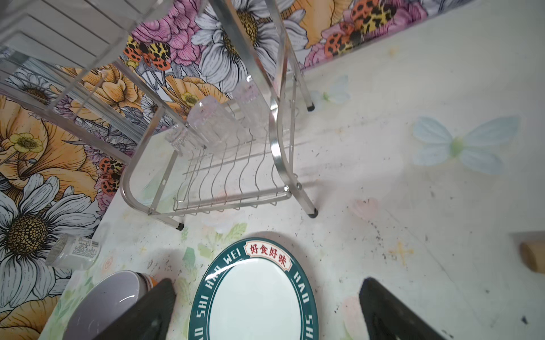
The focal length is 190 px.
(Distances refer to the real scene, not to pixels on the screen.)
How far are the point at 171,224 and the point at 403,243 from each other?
1.376ft

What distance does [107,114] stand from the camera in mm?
759

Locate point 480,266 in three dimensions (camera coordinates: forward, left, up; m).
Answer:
(0.195, -0.219, -0.082)

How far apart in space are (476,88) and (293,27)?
1.216 ft

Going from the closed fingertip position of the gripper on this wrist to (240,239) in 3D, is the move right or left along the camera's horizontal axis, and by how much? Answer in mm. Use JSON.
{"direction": "left", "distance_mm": 47}

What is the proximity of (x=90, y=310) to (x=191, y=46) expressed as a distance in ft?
1.934

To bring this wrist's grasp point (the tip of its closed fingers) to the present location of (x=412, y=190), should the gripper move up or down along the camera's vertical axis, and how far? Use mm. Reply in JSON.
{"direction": "up", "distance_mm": 38}

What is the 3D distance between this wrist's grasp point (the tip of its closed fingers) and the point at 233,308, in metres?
0.249

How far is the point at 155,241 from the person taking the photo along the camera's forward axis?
1.522ft

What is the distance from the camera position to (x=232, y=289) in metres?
0.311

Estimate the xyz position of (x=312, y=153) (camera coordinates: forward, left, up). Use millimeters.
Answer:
(363, -85, 48)

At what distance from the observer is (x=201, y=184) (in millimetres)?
481

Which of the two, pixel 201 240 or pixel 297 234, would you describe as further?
pixel 201 240

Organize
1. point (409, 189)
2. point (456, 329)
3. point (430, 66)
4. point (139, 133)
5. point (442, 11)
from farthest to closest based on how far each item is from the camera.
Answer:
point (139, 133) → point (442, 11) → point (430, 66) → point (409, 189) → point (456, 329)

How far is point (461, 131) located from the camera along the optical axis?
26.1cm

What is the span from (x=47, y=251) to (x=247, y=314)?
715 mm

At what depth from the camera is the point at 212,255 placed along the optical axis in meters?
0.363

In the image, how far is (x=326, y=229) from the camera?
0.285m

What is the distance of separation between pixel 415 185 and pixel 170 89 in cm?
72.7

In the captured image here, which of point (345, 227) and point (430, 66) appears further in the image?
point (430, 66)

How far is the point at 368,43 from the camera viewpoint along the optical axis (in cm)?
43.8

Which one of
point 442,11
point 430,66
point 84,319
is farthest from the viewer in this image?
point 442,11

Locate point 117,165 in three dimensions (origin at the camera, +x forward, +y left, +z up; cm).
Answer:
(78.6, 61.5, 5.7)

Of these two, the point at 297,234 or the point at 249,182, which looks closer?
the point at 297,234

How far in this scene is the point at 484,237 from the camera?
204 millimetres

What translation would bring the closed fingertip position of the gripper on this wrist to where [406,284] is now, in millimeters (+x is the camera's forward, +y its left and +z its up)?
(121, -159, -59)

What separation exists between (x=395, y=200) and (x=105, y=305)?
1.602 ft
